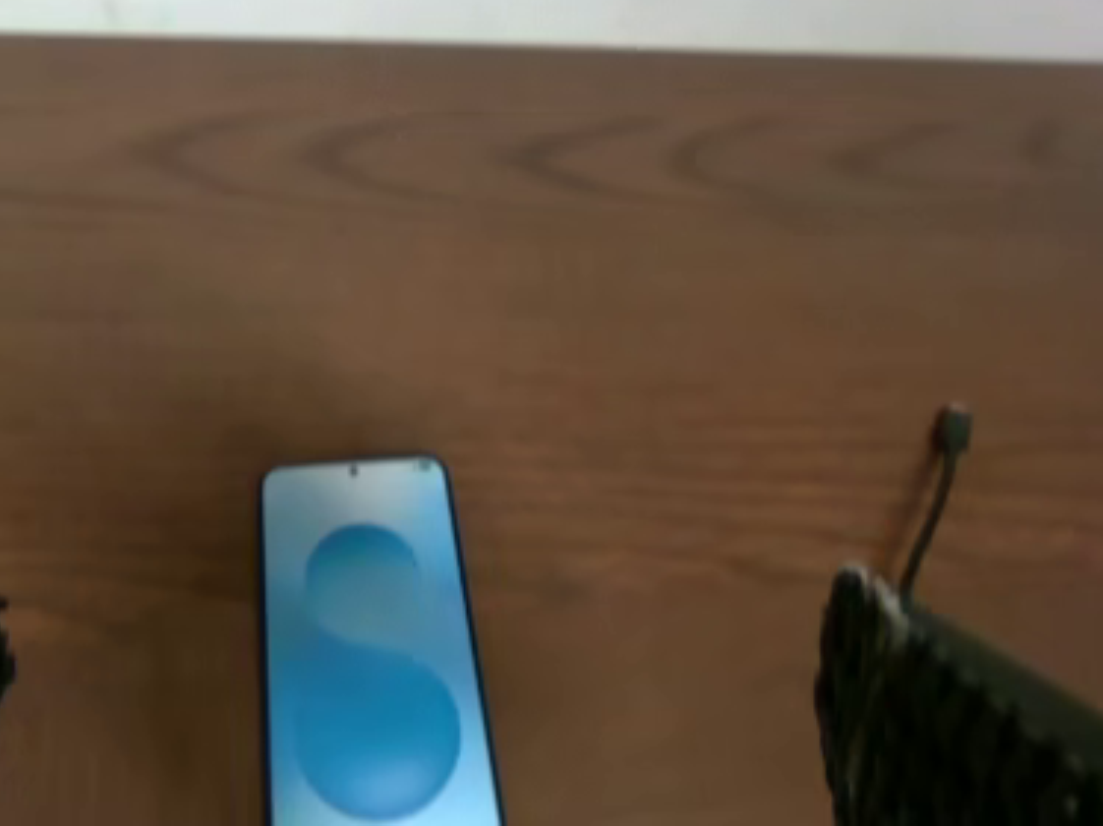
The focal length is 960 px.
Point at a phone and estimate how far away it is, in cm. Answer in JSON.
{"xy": [370, 653], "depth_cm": 33.6}
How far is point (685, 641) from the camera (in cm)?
36.0
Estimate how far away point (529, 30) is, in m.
0.585
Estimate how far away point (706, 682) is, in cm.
35.1
